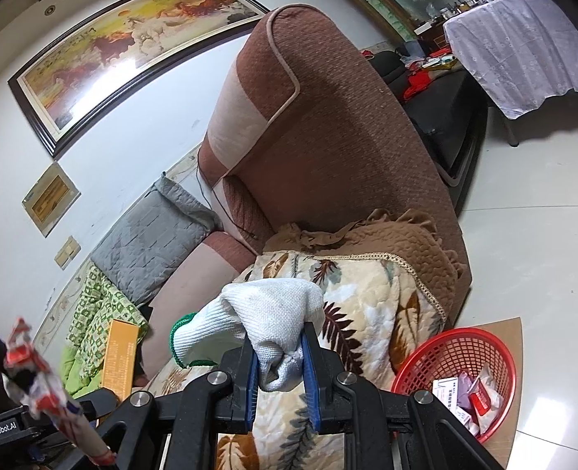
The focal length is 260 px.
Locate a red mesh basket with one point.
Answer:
(457, 367)

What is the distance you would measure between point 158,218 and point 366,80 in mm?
1012

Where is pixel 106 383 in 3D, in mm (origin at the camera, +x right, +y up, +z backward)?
(-137, -107, -128)

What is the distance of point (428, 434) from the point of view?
4.5cm

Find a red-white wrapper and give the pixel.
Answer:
(41, 373)

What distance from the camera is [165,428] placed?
0.183ft

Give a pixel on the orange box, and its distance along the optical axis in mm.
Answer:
(119, 358), 140 mm

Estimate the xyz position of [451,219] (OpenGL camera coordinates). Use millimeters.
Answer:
(426, 52, -568)

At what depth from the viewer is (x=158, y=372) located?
0.837 meters

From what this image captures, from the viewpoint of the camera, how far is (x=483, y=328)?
1.401 ft

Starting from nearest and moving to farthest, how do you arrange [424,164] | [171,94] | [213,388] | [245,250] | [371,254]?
[213,388]
[371,254]
[424,164]
[245,250]
[171,94]

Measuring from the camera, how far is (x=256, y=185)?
996mm

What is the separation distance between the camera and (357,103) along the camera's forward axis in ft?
1.449

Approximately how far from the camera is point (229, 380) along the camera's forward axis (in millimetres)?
73

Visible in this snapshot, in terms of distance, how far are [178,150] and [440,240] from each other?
1308 mm

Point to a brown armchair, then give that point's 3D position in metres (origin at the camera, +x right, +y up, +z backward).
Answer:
[342,142], at (0.115, 0.199, -0.510)

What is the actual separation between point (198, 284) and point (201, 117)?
97.2cm

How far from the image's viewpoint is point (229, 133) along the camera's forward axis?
2.333 feet

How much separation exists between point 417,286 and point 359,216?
246 mm

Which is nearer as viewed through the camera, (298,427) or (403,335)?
(298,427)

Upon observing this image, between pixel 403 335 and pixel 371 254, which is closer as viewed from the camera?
pixel 403 335

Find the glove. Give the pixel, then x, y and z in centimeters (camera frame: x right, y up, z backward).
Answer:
[273, 320], at (-0.6, -3.5, -9.8)
